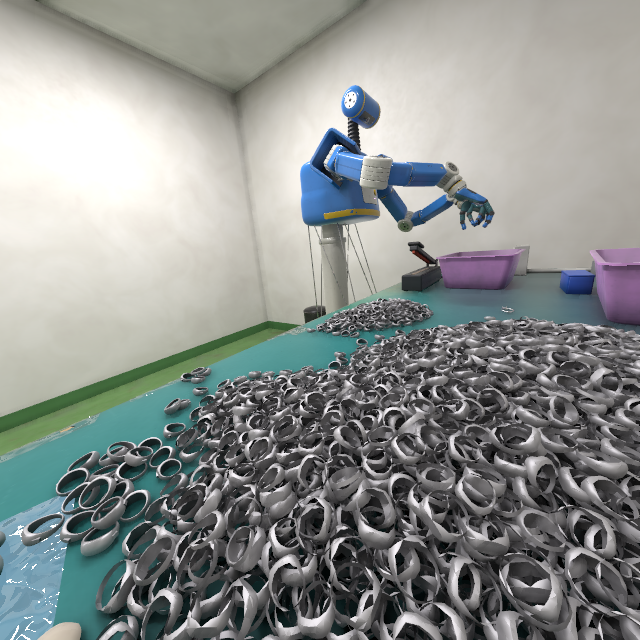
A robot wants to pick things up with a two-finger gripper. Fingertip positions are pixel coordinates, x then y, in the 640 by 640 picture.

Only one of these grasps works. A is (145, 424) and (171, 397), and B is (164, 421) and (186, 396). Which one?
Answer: B

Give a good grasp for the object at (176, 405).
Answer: [[166, 420], [185, 397]]

